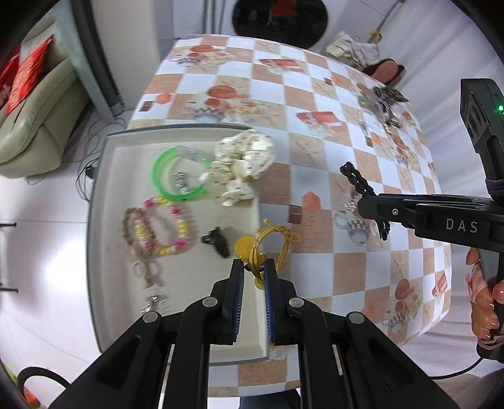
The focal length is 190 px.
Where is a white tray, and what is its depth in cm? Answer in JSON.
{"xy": [188, 276], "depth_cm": 21.1}
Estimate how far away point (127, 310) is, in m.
0.183
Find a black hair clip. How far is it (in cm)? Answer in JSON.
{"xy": [214, 238], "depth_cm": 21.4}
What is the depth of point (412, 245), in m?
0.300
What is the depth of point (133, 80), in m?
0.658
